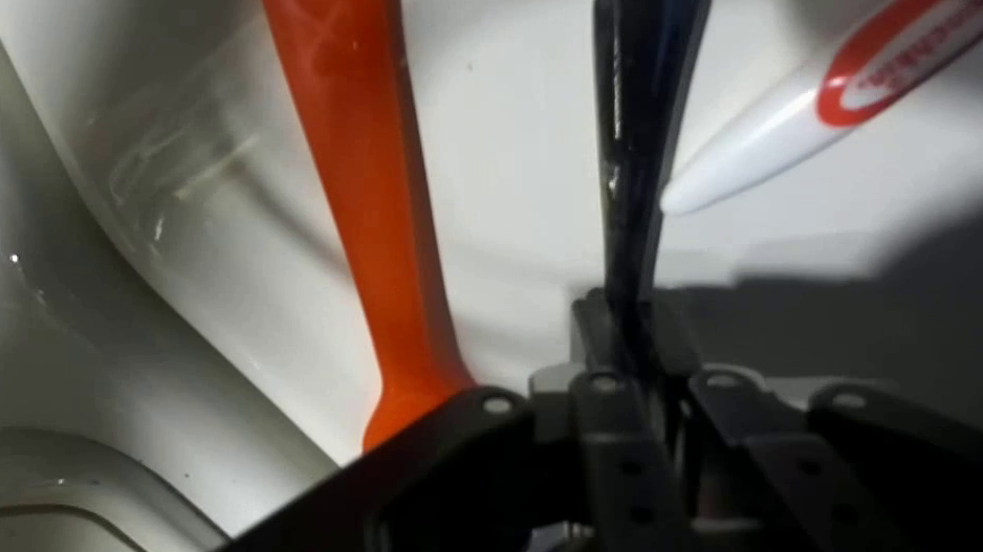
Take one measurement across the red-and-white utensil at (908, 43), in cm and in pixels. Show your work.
Physical span ≈ 1.5 cm
Edge pixels: (881, 6), (932, 76)
Span in pixels = sqrt((932 - 881)^2 + (76 - 6)^2) = 87 px
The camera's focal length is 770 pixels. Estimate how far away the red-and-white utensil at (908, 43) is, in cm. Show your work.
Distance from the camera = focal length * physical span / span in pixels = 770 * 1.5 / 87 = 13.3 cm
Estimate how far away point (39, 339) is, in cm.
19.1
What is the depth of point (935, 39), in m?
0.13
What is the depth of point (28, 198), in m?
0.18
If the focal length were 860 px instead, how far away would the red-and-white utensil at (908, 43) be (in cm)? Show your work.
Distance from the camera = focal length * physical span / span in pixels = 860 * 1.5 / 87 = 14.8 cm
